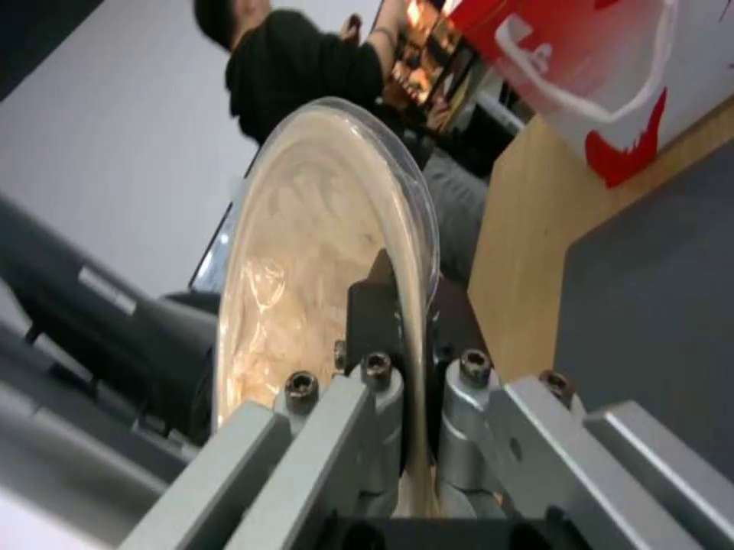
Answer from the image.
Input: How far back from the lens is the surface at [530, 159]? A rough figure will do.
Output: The depth is 76 centimeters.
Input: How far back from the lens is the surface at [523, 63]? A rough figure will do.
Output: The depth is 38 centimeters.
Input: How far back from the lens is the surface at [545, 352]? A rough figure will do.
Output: The depth is 50 centimeters.
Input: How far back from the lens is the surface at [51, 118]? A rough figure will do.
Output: The depth is 255 centimeters.
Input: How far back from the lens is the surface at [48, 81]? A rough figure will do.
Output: The depth is 261 centimeters.
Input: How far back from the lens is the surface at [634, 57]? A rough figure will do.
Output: The depth is 35 centimeters.
